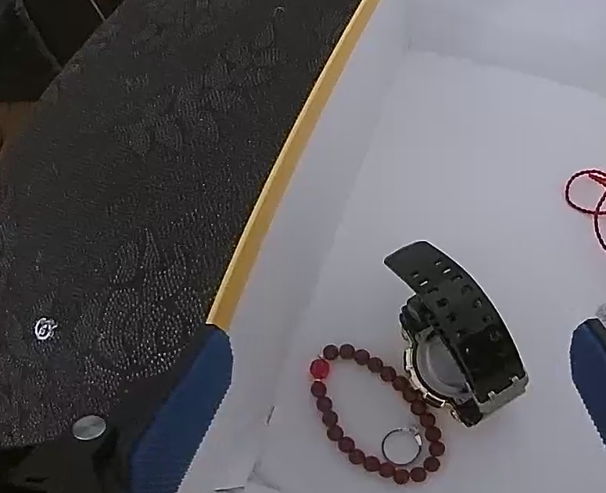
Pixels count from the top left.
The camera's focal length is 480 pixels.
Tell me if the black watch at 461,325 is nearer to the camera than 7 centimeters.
nope
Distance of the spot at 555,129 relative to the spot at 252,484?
27.2 centimeters
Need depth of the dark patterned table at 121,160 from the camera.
31.2 centimeters
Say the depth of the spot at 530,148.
26.7 centimeters
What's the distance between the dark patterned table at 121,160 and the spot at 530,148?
27.0 centimeters
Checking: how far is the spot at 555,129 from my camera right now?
27.0 centimeters
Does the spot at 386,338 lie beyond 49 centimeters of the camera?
nope
